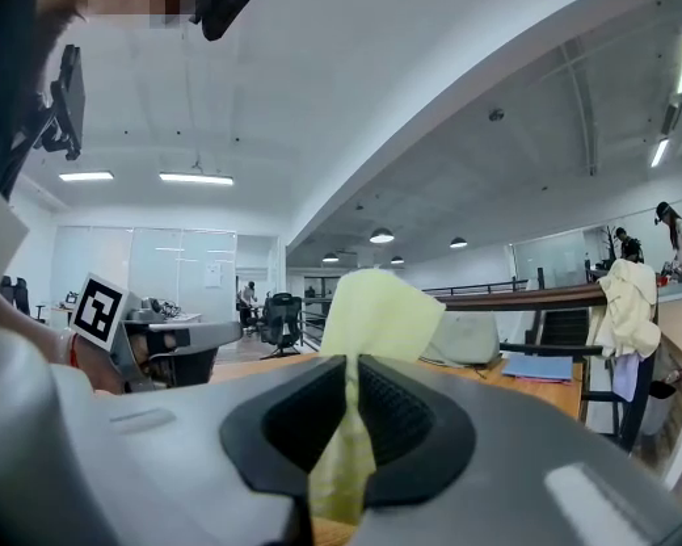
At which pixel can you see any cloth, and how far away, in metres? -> (373,310), 0.12 m
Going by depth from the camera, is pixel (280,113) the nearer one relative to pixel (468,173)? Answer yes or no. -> yes
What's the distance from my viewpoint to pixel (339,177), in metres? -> 2.00
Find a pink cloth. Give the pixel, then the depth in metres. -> not in this picture
